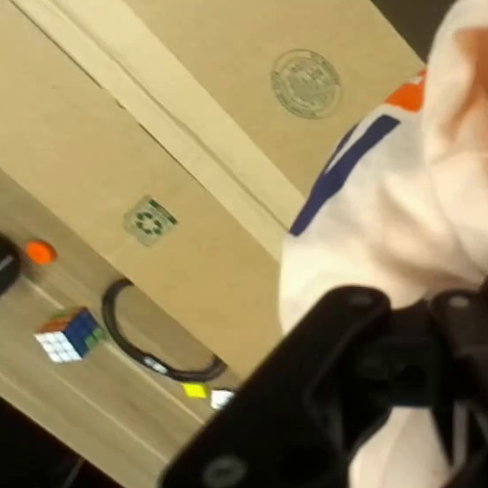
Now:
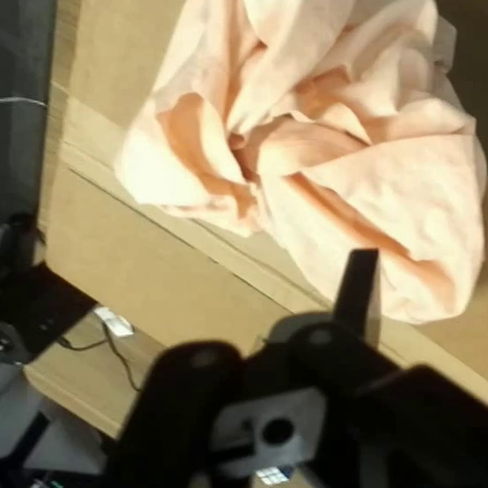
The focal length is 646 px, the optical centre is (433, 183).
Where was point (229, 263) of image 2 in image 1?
[139, 111]
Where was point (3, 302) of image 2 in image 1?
out of view
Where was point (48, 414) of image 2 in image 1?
out of view
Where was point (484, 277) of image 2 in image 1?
hidden
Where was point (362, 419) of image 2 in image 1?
on the gripper
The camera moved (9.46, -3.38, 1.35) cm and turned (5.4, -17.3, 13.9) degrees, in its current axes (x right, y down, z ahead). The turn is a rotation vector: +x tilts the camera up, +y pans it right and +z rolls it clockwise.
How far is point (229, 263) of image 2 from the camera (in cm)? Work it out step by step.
Match in image 1: (139, 111)
Lens distortion: small
Corrected for the turn = (139, 111) rotated by (-5.4, 17.3, -13.9) degrees = (350, 220)
Shift in x = 350 - 229 = 121 px
Pixels from centre = 350 - 433 = -83 px
Depth = (focal length · move right - pixels from centre · move ahead) / shift = (646 · 9.46 - (-83) · 1.35) / 121 = (6111.16 - (-112.05)) / 121 = 6223.21 / 121 = 51.4 cm
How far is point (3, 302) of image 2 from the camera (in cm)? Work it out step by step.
Match in image 1: out of view, so can't triangulate
Depth by eye ≈ 93.8 cm
